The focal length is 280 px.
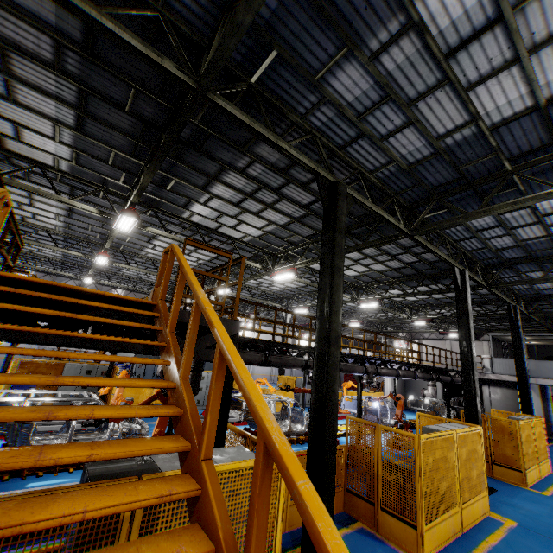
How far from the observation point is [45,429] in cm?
975

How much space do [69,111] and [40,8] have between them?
8.55 ft

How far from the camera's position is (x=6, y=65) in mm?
6121

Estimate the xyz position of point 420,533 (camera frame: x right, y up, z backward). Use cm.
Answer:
(298, -533, -573)

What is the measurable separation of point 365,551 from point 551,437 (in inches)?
975

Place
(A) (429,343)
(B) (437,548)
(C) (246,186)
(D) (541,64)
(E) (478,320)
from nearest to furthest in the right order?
(D) (541,64), (B) (437,548), (C) (246,186), (E) (478,320), (A) (429,343)

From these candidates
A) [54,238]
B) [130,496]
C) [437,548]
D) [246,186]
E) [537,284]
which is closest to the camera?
[130,496]

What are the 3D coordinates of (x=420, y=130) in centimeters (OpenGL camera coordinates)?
(348, 352, -669)

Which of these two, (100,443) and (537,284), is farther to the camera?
(537,284)

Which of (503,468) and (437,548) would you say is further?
(503,468)

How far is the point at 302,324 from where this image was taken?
1345 inches

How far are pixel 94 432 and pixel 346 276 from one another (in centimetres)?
1493

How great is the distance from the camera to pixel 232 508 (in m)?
3.50

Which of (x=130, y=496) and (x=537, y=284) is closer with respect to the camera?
(x=130, y=496)

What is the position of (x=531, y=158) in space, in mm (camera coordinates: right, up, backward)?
(6583, 3041, -7129)

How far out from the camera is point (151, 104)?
681 cm

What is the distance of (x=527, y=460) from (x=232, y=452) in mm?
13307

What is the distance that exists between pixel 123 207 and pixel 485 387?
3050 centimetres

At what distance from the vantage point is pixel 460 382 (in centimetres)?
1983

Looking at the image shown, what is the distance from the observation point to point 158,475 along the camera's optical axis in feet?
9.64

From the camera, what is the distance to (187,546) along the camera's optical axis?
1.70 metres

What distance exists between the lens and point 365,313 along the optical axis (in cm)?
2948

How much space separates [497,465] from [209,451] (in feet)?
46.4
